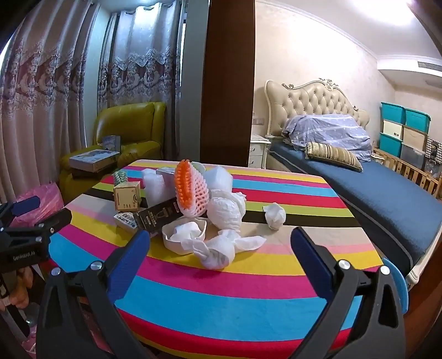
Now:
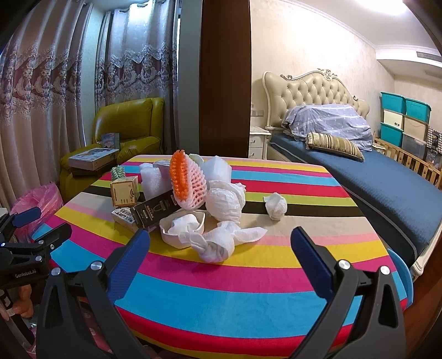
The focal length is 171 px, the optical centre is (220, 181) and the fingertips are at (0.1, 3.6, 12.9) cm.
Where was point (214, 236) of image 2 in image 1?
[215, 244]
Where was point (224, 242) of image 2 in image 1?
[225, 250]
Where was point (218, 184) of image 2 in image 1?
[220, 194]
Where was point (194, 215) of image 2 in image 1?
[196, 223]
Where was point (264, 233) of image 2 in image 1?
[263, 242]
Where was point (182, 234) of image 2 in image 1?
[184, 240]
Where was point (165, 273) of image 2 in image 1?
[167, 278]
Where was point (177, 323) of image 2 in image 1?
[179, 325]
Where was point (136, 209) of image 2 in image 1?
[140, 215]
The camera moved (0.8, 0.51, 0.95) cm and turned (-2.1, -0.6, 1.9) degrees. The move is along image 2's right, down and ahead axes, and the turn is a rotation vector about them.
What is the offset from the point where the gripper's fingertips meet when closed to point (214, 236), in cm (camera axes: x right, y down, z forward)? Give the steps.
In image 1: (215, 244)
Lens distortion: small
Corrected for the turn = (215, 244) rotated by (2.1, 0.6, -1.9) degrees = (219, 237)
Parallax in x = 219 - 214 = 5 px, too small to triangulate
Depth ≈ 22.6 cm
Right of the camera ≈ -0.9 cm
Down from the camera ≈ 7.5 cm
From the fingertips = (right, down, depth) - fingertips = (-0.9, 7.5, 22.6) - (0.1, 3.6, 12.9) = (-1.0, 3.9, 9.7) cm
Would the fingertips close on that exact spot? no
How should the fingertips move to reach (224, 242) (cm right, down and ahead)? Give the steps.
In image 1: (225, 250)
Lens distortion: small
Corrected for the turn = (225, 250) rotated by (2.1, 0.6, -1.9) degrees = (229, 243)
Parallax in x = 229 - 224 = 5 px, too small to triangulate
Depth ≈ 22.0 cm
Right of the camera ≈ 0.4 cm
Down from the camera ≈ 8.2 cm
From the fingertips = (right, down, depth) - fingertips = (0.4, 8.2, 22.0) - (0.1, 3.6, 12.9) = (0.3, 4.6, 9.1) cm
Would the fingertips close on that exact spot? no
